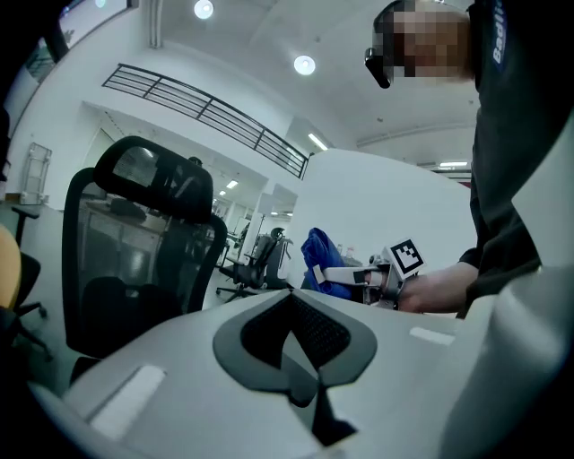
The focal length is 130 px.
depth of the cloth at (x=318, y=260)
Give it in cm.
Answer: 23.4 cm
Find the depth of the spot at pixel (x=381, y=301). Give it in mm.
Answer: 182 mm
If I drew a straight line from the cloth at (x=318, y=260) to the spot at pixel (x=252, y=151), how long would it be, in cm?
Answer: 339.5 cm
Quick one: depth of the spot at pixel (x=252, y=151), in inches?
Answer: 115.4 in
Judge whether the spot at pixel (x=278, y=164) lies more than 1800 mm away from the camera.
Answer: Yes
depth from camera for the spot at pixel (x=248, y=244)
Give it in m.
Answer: 2.871 m
